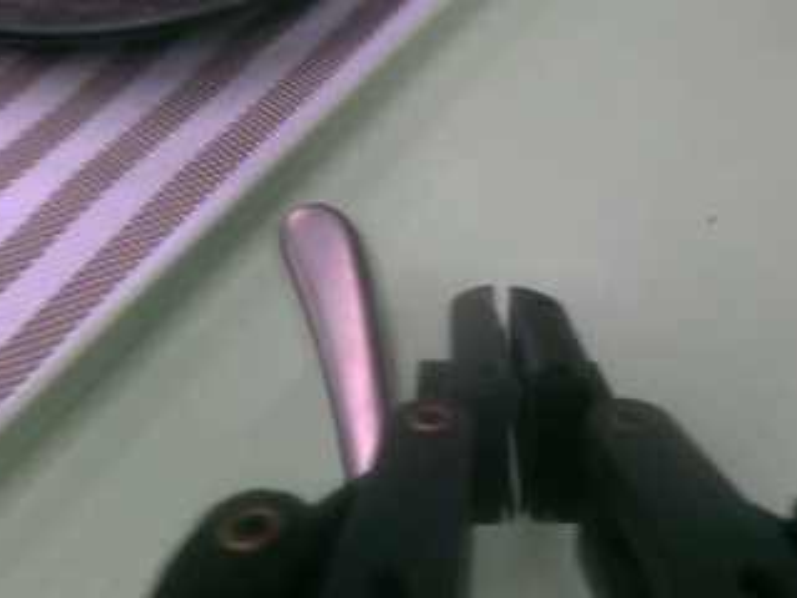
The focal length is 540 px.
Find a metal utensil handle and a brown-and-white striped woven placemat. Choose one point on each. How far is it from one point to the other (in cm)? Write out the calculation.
Metal utensil handle: pixel (317, 235), depth ≈ 13.4 cm
Brown-and-white striped woven placemat: pixel (93, 145), depth ≈ 14.7 cm
Offset in the image plane ≈ 7.0 cm
Depth offset = 14.7 - 13.4 = 1.3 cm
Distance = sqrt(offset in the image plane^2 + depth offset^2) = sqrt(7.0^2 + 1.3^2) = 7.1 cm
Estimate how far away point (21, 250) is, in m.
0.137
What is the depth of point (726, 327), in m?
0.131
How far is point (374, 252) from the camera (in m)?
0.135
